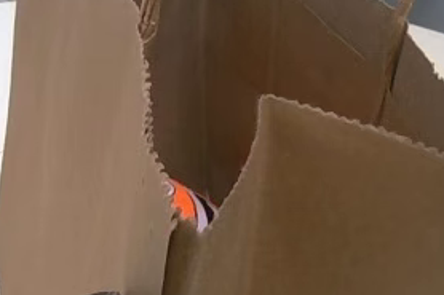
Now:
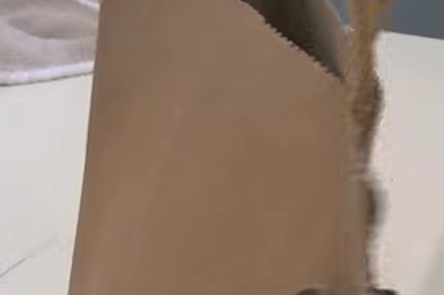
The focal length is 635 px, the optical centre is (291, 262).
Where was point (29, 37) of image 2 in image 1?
out of view
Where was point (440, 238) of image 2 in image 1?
hidden
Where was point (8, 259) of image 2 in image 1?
out of view
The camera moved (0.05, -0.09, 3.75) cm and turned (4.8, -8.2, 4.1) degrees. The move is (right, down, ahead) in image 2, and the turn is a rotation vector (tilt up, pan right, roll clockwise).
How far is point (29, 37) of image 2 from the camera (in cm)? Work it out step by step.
Match in image 1: out of view, so can't triangulate
Depth by eye ≈ 51.9 cm
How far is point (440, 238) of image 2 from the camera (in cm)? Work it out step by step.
Match in image 1: hidden, so can't triangulate
Depth by eye ≈ 31.7 cm
